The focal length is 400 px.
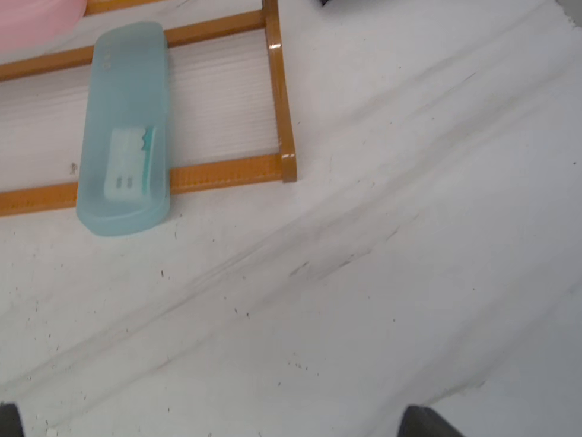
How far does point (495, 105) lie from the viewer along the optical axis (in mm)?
361

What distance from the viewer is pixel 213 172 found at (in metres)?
0.32

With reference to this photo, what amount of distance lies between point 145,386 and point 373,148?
0.802 ft

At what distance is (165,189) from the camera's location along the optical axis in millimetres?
297

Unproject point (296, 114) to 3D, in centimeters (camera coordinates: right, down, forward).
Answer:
(0.2, -8.8, 36.3)

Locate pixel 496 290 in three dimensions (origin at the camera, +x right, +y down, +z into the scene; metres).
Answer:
(0.129, 0.043, 0.295)

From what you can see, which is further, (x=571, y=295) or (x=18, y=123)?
(x=18, y=123)

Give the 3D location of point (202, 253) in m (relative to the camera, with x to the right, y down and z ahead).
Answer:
(-0.072, 0.026, 0.308)

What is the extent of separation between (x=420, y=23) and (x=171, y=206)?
0.29 m

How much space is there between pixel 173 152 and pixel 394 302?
8.19 inches

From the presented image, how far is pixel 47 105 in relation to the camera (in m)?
0.38

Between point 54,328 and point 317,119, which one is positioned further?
point 317,119

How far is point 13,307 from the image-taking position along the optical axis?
0.29 m

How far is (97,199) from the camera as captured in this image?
0.959 ft

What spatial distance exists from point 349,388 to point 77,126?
0.32 metres

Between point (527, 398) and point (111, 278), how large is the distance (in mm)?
282

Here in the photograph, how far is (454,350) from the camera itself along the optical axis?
0.28 m

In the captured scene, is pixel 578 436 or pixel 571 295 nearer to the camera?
pixel 578 436

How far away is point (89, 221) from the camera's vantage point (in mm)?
285

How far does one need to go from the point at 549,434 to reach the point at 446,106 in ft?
0.74

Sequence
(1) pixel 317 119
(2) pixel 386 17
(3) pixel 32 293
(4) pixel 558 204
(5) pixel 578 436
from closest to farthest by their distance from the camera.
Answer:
1. (5) pixel 578 436
2. (3) pixel 32 293
3. (4) pixel 558 204
4. (1) pixel 317 119
5. (2) pixel 386 17

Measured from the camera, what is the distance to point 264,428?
0.845 ft

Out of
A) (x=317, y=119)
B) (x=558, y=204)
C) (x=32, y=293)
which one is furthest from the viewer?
(x=317, y=119)
